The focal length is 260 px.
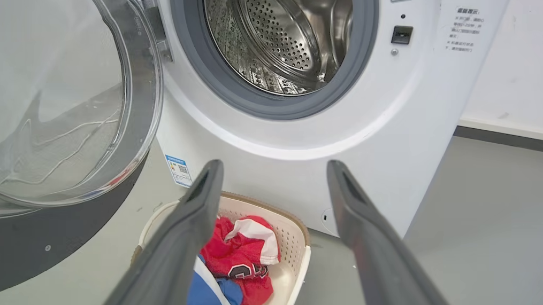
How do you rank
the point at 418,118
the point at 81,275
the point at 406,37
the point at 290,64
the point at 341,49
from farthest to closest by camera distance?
the point at 290,64 > the point at 341,49 > the point at 81,275 > the point at 418,118 > the point at 406,37

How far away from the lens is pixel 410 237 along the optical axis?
0.654 metres

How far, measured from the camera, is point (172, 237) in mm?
75

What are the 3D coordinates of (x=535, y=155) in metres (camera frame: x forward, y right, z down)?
(0.864, 0.885, 0.011)

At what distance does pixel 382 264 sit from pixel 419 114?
14.28 inches

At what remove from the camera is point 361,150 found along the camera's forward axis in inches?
17.60

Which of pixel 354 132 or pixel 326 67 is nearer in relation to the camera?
pixel 354 132

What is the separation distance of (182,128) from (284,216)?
0.304 meters

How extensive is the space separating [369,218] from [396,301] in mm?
25

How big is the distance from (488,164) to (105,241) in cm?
116.3

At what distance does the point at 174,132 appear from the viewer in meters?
0.629

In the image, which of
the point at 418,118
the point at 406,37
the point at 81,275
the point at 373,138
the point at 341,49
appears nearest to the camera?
the point at 406,37

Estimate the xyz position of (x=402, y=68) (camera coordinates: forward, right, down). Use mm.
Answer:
(362, 178, -115)

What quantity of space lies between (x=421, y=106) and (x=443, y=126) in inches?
1.76

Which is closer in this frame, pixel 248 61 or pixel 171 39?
pixel 171 39

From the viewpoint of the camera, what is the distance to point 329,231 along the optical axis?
624 mm

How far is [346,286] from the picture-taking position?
0.569 meters

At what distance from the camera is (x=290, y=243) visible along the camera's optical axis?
22.27 inches

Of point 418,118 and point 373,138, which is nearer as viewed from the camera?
point 418,118

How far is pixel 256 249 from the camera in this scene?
0.553 meters

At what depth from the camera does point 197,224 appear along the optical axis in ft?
0.275

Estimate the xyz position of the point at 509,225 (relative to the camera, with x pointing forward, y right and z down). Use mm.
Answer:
(669, 614, 189)

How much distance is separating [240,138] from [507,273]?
66.8cm
